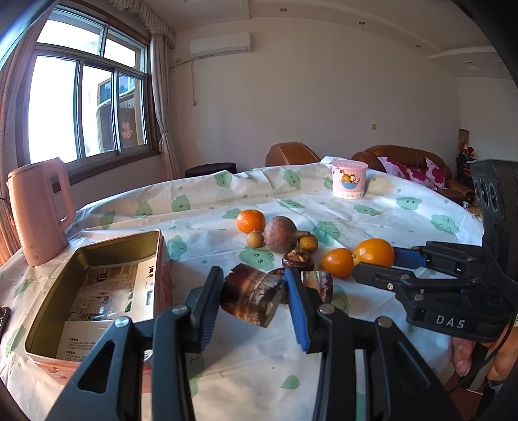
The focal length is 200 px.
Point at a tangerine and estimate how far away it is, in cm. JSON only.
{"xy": [251, 220], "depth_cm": 30.4}
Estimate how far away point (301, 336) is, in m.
0.07
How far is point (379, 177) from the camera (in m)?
0.45
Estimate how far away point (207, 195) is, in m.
0.44
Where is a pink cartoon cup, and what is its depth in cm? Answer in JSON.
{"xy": [349, 173], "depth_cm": 41.4}
